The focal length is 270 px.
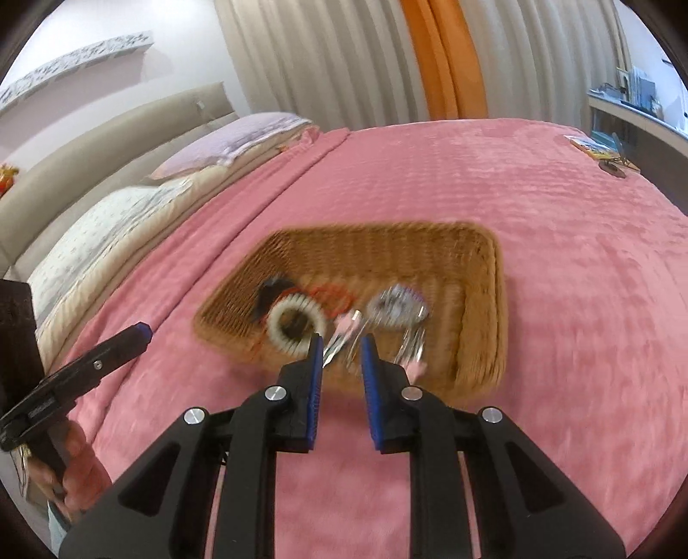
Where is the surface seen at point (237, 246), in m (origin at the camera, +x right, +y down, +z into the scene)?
(-0.211, -0.067, 0.496)

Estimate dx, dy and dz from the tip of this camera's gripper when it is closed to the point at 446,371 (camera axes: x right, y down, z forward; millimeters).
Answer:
(83, 38, 65)

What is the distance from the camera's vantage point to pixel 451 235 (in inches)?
10.07

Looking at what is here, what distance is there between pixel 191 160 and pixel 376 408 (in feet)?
3.356

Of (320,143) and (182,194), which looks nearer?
(182,194)

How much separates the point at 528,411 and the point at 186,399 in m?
0.337

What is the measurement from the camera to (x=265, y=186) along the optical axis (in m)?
0.729

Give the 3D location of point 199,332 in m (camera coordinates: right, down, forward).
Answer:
(-0.145, 0.053, 0.236)

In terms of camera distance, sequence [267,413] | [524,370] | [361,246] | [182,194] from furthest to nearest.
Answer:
[182,194]
[361,246]
[524,370]
[267,413]

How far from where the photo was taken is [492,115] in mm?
1363

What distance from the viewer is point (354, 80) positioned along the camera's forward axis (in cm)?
149.3

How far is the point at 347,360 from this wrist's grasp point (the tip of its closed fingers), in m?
0.098

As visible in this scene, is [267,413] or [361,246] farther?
[361,246]

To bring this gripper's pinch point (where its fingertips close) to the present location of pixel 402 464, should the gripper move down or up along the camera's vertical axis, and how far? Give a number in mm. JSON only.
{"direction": "down", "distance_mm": 96}

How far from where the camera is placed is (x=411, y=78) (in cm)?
135.7

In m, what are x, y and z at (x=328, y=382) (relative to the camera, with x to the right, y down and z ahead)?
(-0.010, 0.067, 0.163)

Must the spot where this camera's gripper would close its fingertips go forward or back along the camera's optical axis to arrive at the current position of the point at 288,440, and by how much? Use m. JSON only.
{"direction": "back", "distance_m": 0.063}

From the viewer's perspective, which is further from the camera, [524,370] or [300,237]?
[300,237]

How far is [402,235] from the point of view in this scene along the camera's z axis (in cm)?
27.9

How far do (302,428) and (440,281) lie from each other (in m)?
0.237

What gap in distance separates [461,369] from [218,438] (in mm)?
173

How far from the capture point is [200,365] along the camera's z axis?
280 millimetres

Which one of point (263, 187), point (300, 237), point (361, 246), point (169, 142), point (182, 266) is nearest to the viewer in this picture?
point (361, 246)

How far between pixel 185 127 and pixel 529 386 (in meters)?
1.705

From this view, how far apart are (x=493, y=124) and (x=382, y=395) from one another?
1.171 metres

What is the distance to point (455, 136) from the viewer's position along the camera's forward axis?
29.96 inches

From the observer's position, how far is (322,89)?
1603 mm
